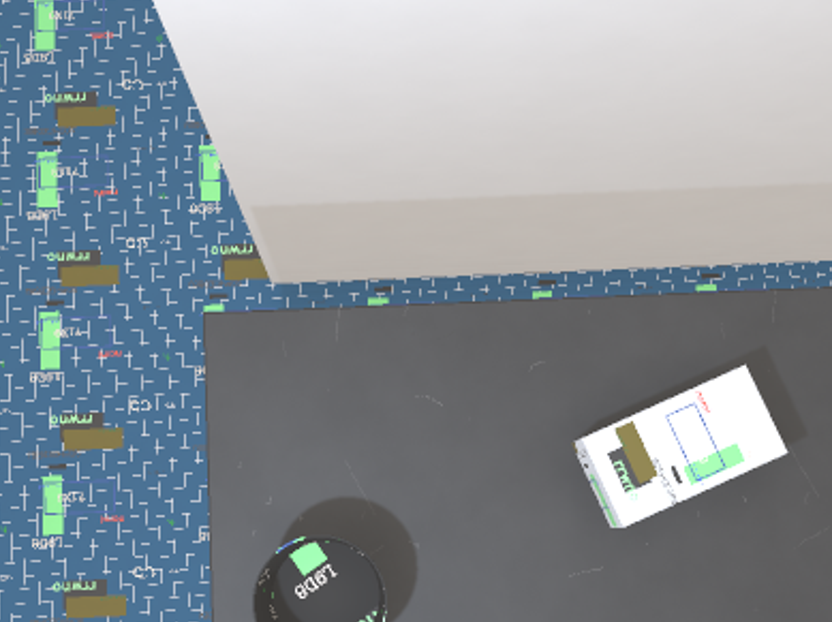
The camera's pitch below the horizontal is 80°.
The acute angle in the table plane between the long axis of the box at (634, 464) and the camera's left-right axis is 24°.
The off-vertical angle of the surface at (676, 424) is 90°.
